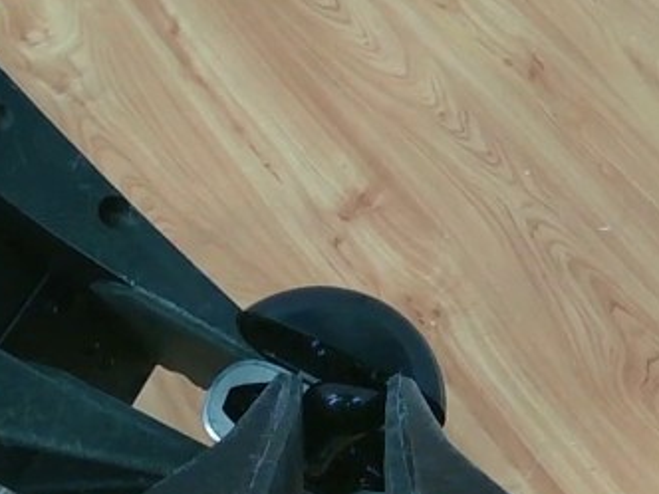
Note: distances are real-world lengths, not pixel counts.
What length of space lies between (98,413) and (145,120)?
41.0 centimetres

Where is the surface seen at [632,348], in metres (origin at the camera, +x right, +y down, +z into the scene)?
(0.181, 0.060, 0.446)

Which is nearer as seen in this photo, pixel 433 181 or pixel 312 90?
pixel 433 181

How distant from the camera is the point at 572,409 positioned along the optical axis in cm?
42.6

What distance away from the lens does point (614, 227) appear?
0.49 m

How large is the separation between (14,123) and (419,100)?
41.7 centimetres

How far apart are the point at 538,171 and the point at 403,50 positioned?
0.14m

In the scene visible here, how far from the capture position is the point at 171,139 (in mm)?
536

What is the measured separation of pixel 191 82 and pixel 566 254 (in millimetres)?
288

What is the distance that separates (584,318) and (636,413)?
6.5 cm

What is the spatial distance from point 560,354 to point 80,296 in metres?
0.32

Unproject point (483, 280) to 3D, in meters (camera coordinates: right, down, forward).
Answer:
(0.096, 0.021, 0.473)

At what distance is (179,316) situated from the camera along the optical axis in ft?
0.57

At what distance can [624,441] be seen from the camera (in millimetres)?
415

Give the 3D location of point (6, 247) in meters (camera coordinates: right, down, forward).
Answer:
(-0.074, 0.000, 0.184)

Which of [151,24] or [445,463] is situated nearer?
[445,463]

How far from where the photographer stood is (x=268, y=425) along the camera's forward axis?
0.12 metres

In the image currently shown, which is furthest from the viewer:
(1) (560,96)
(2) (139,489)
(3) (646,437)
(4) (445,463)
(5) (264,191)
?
(1) (560,96)

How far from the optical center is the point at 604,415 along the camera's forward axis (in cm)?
42.4

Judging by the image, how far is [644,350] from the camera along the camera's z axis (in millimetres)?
445

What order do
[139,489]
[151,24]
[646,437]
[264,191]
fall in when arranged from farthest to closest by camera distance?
[151,24]
[264,191]
[646,437]
[139,489]

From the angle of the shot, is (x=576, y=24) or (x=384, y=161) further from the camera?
(x=576, y=24)

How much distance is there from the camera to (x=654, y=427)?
1.375ft
